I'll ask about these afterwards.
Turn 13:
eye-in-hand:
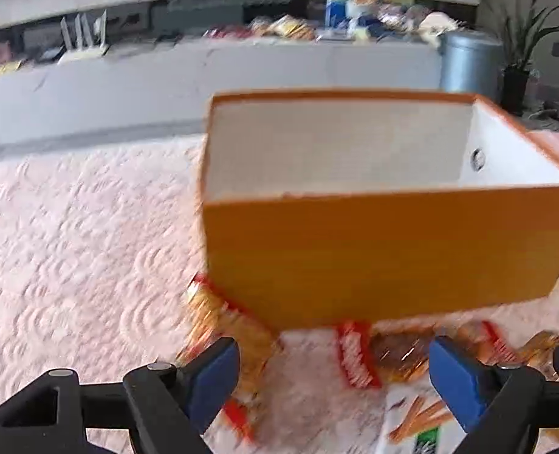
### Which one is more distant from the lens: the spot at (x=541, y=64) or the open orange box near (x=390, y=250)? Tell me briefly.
The spot at (x=541, y=64).

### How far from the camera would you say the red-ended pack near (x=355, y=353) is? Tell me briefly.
0.30m, roughly.

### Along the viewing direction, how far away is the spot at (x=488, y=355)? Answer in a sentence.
It's 0.29m away.

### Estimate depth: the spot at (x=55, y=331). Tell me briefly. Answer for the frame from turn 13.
Depth: 0.33m.

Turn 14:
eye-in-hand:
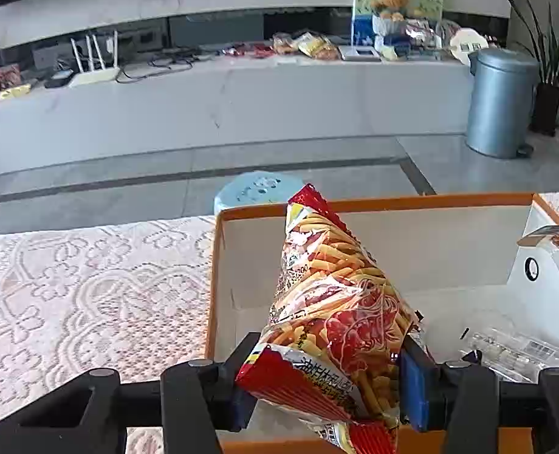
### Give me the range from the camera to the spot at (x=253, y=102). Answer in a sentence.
I'd estimate 1.62m.

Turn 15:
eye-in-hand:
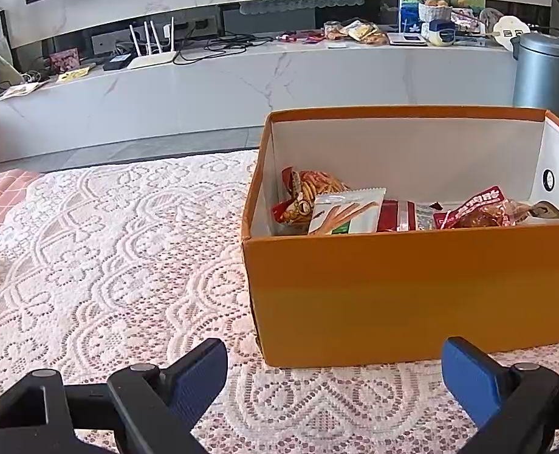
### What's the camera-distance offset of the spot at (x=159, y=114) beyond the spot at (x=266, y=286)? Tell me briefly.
Just about 1.48m.

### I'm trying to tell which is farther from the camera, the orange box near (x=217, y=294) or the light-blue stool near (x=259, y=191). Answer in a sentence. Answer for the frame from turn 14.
It would be the light-blue stool.

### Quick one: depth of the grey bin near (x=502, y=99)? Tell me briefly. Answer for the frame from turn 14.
About 1.46m.

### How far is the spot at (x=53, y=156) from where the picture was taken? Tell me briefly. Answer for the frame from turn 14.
About 1.64m from the camera.

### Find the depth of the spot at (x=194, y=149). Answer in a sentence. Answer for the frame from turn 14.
It's 1.70m away.

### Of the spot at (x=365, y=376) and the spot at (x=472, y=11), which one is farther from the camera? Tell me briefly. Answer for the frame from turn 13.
Farther: the spot at (x=472, y=11)

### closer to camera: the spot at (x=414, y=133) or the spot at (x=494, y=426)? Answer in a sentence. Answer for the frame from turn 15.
That would be the spot at (x=494, y=426).

